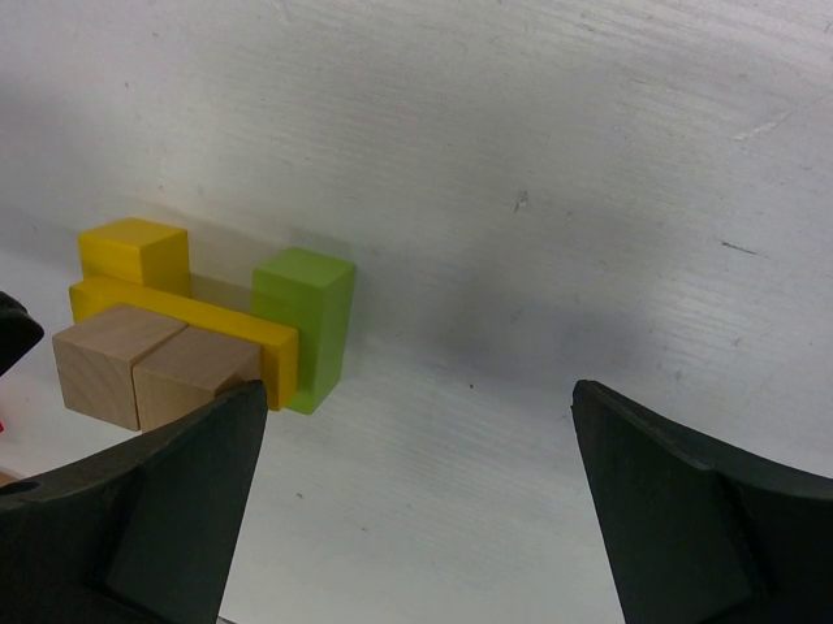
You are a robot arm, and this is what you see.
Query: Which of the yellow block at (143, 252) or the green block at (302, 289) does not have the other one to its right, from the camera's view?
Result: the green block
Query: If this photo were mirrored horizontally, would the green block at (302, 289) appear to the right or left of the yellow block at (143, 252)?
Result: left
